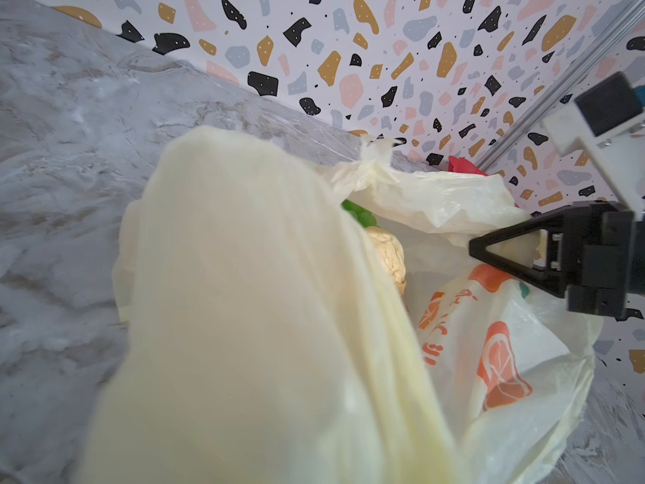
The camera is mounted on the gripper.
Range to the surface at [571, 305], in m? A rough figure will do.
0.18 metres.

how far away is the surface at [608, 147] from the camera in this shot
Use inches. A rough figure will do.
7 inches.

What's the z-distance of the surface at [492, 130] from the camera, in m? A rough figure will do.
0.74 metres.

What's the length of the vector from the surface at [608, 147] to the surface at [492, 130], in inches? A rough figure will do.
26 inches.

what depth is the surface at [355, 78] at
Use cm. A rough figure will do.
54 centimetres.

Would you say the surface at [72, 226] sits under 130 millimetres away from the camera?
Nope.

